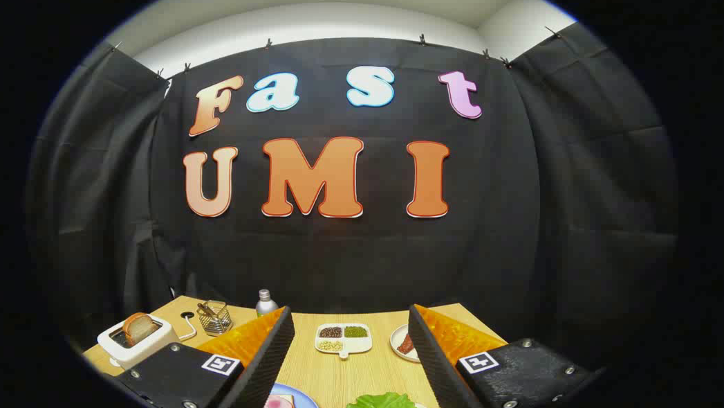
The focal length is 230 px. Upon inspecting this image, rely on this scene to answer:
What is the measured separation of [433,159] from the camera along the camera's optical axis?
78.5cm

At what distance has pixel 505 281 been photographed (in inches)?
30.23

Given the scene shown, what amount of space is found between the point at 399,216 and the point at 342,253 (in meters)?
0.252

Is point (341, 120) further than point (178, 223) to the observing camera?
No

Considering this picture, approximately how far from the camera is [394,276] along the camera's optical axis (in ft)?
2.588

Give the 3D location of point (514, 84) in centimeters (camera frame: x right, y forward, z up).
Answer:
(77.8, 78.5, 71.0)

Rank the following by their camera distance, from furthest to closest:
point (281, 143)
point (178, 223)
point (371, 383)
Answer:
point (178, 223) → point (281, 143) → point (371, 383)

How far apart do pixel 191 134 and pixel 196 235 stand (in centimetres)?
54.4

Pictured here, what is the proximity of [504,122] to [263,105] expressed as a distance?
1.023 meters

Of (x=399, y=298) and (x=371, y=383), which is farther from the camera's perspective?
(x=399, y=298)

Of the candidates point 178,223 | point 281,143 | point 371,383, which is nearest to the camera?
point 371,383

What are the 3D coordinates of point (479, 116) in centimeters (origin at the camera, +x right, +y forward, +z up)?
(50.4, 81.0, 43.7)

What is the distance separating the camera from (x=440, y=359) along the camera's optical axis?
0.239 feet

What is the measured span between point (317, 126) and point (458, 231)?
681 mm

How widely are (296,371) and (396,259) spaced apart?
0.545 meters

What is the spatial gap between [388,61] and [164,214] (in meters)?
1.324

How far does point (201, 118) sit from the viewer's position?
788mm

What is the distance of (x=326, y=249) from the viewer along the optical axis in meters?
0.788

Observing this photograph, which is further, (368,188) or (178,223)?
(178,223)

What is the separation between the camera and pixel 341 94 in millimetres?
785

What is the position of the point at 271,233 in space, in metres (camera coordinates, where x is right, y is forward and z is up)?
(-0.337, 0.791, -0.121)

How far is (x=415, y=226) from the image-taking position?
0.787 meters

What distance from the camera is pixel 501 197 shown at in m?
0.786
